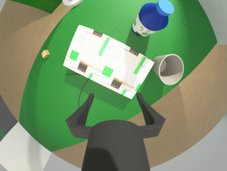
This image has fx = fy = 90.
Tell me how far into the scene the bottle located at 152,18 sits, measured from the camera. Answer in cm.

Approximately 12.6 cm

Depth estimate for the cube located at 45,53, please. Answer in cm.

Approximately 26.8 cm

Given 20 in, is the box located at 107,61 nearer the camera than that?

Yes

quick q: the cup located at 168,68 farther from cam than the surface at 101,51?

Yes

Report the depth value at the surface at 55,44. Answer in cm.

Approximately 27.5 cm

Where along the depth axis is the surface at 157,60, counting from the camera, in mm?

Approximately 230 mm

